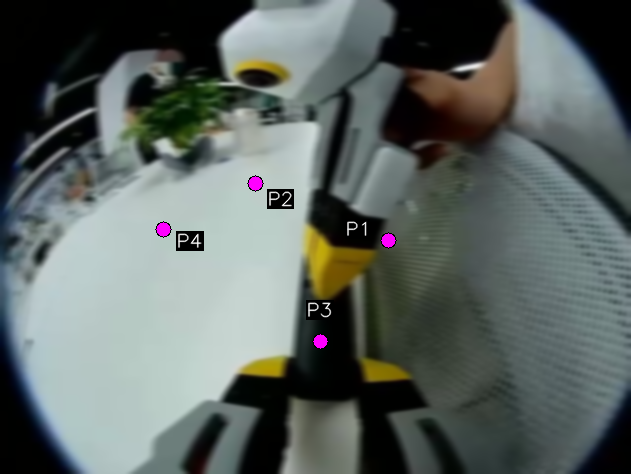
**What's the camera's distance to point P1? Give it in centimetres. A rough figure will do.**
18 cm

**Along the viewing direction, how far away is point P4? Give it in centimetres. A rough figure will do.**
25 cm

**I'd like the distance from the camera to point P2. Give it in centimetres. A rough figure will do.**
36 cm

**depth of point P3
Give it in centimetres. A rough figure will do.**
11 cm

